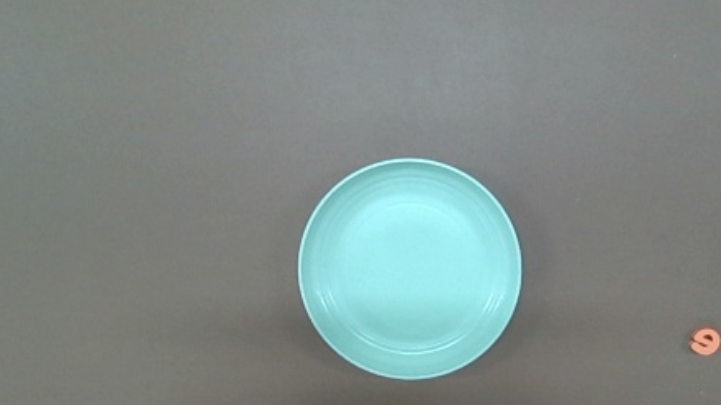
the green plate - width: 0.195 m
the green plate depth estimate: 0.577 m
